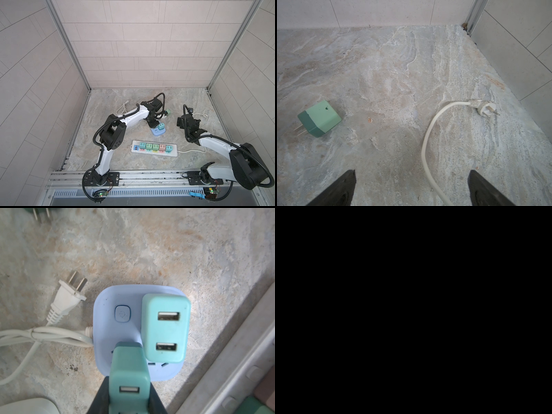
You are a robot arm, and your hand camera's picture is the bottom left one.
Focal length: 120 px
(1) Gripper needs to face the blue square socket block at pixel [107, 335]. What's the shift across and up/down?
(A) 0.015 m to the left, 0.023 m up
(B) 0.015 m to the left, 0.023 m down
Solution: (A) 0.015 m to the left, 0.023 m up
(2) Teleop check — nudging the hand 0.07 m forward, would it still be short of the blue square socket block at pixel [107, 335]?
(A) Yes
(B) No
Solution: (B) No
